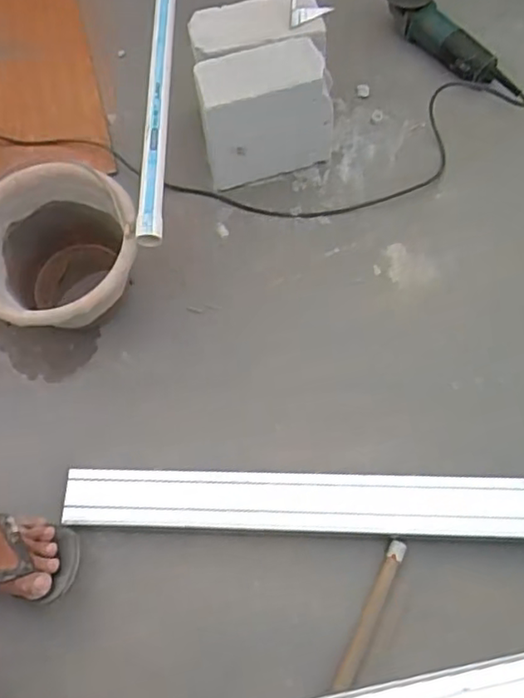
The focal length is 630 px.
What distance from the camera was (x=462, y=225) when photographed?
1.008 metres

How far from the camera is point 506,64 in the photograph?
1165 mm

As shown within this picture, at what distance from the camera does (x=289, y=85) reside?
924 millimetres

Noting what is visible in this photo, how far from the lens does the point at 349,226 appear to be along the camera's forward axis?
104.5 cm

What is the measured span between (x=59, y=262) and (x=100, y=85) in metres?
0.441

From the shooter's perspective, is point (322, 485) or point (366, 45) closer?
point (322, 485)

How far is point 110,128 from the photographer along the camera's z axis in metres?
1.170

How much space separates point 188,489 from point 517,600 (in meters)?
0.442

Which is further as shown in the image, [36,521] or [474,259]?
[474,259]

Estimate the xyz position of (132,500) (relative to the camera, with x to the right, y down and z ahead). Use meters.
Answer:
(-0.177, 0.207, 0.870)

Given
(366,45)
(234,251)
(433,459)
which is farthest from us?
(366,45)

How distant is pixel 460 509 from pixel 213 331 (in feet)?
1.452

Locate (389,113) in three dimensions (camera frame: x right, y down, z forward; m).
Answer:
(0.225, -0.417, 1.095)

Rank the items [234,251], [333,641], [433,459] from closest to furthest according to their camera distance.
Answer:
[333,641] → [433,459] → [234,251]

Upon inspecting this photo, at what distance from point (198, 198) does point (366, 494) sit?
56.0 centimetres

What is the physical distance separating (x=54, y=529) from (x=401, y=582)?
0.461 m

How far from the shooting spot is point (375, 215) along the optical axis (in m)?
1.043

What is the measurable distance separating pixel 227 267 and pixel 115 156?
289 millimetres

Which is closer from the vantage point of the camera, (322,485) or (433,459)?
(322,485)

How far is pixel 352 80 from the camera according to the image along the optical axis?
3.754 ft

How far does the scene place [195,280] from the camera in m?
1.028

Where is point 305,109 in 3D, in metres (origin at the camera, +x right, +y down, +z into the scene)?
(0.067, -0.370, 0.955)

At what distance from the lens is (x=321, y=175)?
1081 millimetres
